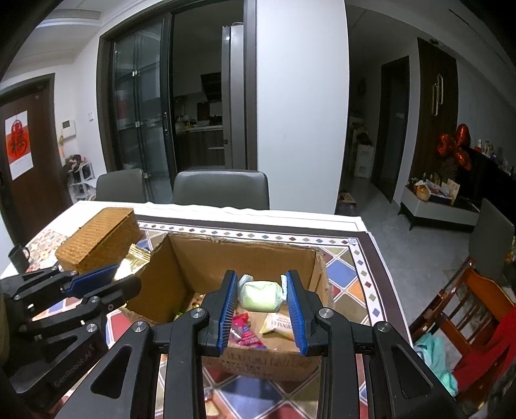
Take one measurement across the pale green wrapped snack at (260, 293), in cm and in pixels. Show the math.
Real span: about 2.0 cm
Endpoints: (256, 312), (264, 280)
Span in the image = sqrt((264 - 256)^2 + (312 - 280)^2) = 33 px
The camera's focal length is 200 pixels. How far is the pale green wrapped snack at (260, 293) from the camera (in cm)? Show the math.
Distance from the camera = focal length * real span / span in the image = 200 * 2.0 / 33 = 12.1 cm
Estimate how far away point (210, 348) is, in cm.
6.1
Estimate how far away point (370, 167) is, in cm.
298.5
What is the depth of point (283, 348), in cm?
26.1
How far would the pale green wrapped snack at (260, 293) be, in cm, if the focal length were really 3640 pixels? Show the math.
Distance from the camera = focal length * real span / span in the image = 3640 * 2.0 / 33 = 220.6 cm
